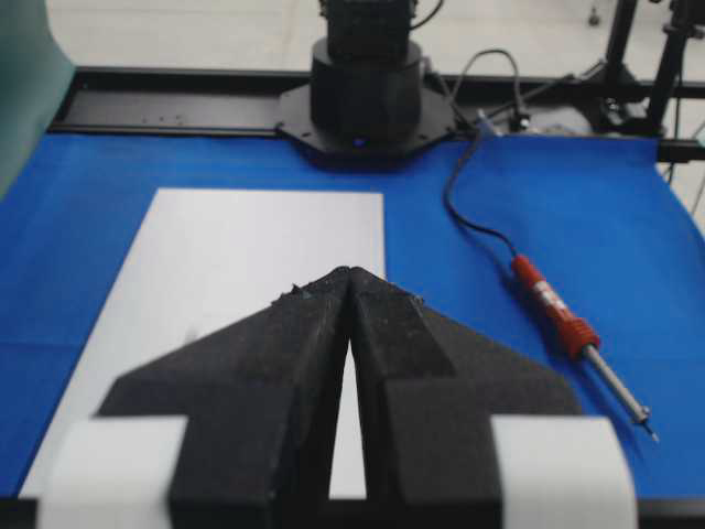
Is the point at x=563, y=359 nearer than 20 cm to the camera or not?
yes
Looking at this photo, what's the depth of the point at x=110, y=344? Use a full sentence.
Measured from the camera, the point at x=110, y=344 is 11.2 cm away.
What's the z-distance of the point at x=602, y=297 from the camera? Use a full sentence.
In camera coordinates, the point at x=602, y=297 has a depth of 51.7 cm.
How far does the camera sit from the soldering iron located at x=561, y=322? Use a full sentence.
The distance between the lens and the soldering iron located at x=561, y=322 is 11.8 cm.
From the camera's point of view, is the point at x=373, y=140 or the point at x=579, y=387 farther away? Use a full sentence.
Of the pair the point at x=579, y=387 and the point at x=373, y=140, the one farther out is the point at x=373, y=140.
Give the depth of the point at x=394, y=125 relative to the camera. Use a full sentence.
The z-distance from the camera to the point at x=394, y=125 is 67.4 cm.
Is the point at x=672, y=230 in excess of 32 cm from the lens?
yes
